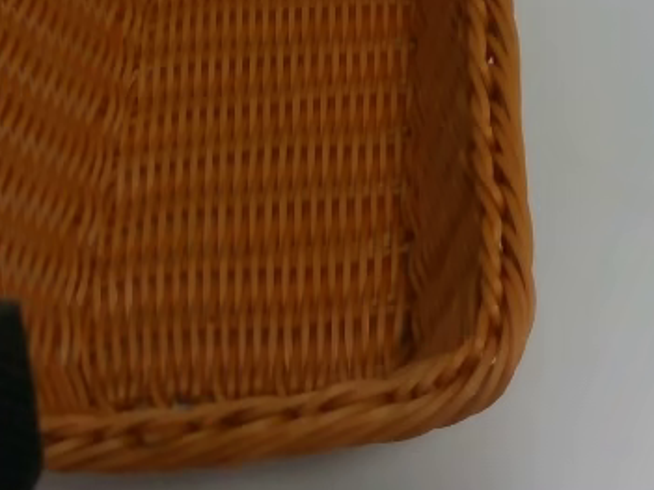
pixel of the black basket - not found
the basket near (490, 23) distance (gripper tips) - 21.4cm
